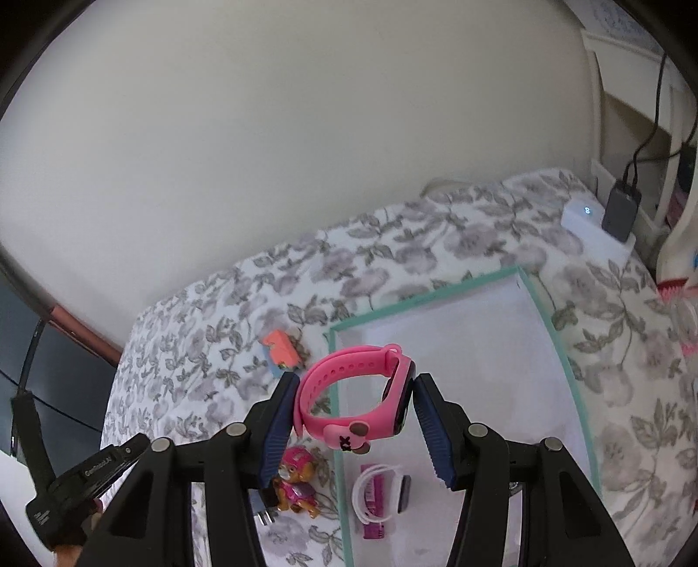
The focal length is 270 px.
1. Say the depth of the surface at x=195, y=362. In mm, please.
That's 436 mm.
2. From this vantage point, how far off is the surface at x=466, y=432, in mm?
I'd say 71 mm.
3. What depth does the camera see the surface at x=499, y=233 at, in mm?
Roughly 314 mm.
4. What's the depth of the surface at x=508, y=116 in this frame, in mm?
Around 301 mm.
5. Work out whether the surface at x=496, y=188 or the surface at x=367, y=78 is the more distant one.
The surface at x=496, y=188 is farther.
